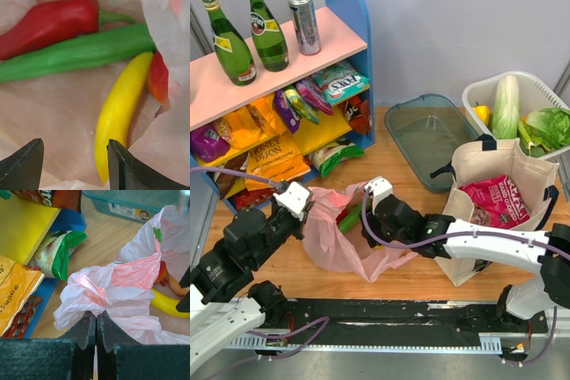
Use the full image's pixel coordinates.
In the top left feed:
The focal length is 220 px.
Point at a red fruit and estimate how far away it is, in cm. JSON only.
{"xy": [158, 75], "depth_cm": 19.3}
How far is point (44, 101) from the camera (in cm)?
26.9
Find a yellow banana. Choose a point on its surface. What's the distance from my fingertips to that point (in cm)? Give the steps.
Where the fingertips would meet: at (72, 144), depth: about 14.9 cm
Yellow banana: at (120, 109), depth: about 21.8 cm
Ahead = object depth - fingertip depth = 21.8 - 14.9 = 6.9 cm
Right of the fingertips: about 4.4 cm
Down from the fingertips: about -2.6 cm
Total distance = sqrt(ahead^2 + right^2 + down^2) = sqrt(6.9^2 + 4.4^2 + (-2.6)^2) = 8.6 cm
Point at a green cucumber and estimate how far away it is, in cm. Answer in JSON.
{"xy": [71, 53], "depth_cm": 24.2}
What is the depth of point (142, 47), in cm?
23.4
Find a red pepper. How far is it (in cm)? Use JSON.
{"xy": [45, 24], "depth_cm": 23.9}
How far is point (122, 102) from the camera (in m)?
0.217
